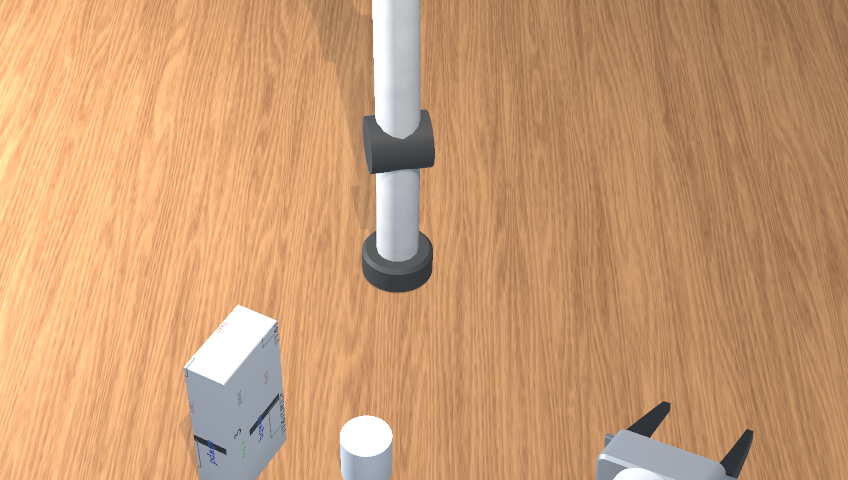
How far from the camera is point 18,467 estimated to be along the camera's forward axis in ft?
4.505

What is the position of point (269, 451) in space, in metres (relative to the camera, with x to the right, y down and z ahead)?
(-0.149, 0.204, 1.373)

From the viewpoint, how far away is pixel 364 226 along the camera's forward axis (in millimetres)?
1628

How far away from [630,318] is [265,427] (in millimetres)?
425

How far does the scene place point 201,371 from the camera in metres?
1.239

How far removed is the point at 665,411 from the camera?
126.1cm

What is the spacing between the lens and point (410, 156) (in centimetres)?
142.9

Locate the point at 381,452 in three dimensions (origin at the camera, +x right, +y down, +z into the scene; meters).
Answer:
(-0.040, 0.198, 1.329)

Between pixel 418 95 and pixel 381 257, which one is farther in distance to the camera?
pixel 381 257

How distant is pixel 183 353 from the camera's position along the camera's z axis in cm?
148.3

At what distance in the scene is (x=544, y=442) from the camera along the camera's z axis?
1.407 metres

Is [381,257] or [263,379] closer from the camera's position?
[263,379]

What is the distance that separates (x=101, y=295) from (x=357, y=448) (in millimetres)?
379

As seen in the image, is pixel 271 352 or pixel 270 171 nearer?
pixel 271 352

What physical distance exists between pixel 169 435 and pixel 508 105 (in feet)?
2.098

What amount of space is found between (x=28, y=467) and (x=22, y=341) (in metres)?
0.168

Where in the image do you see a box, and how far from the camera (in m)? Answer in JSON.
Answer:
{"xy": [237, 397], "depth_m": 1.263}

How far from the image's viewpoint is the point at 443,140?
1.741 metres
